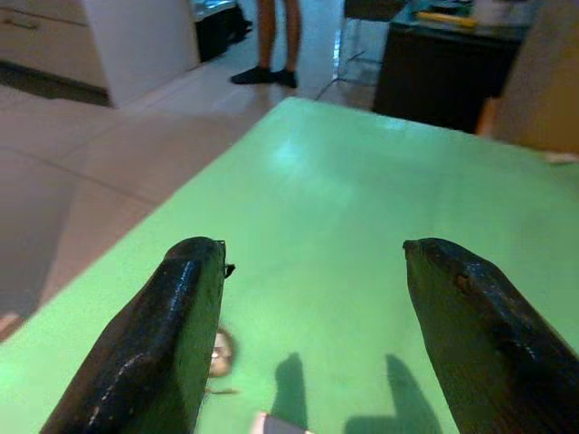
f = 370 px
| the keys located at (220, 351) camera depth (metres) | 0.203 |
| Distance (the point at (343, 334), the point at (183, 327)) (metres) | 0.172 |
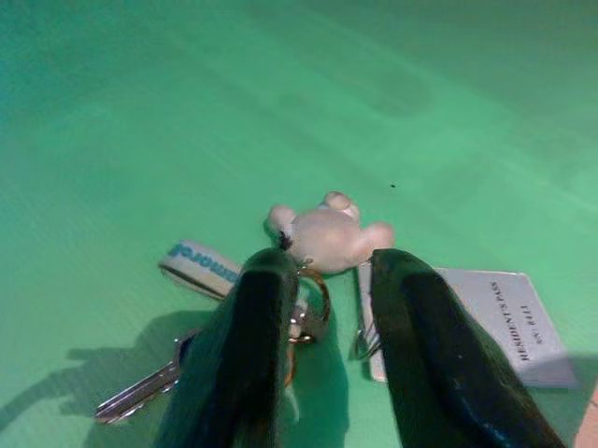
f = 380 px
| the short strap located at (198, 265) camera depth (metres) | 0.150 |
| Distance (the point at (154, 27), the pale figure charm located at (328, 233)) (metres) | 0.240 |
